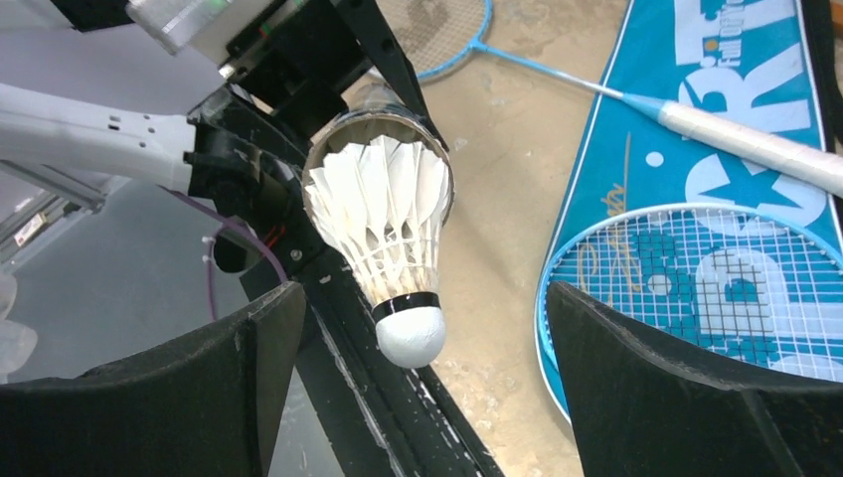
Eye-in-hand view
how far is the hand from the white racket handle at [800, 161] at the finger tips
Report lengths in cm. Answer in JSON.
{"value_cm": 38.6}
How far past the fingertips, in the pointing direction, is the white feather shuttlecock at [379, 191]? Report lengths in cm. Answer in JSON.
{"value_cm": 3.7}
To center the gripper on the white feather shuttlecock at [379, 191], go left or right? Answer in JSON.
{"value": "left"}
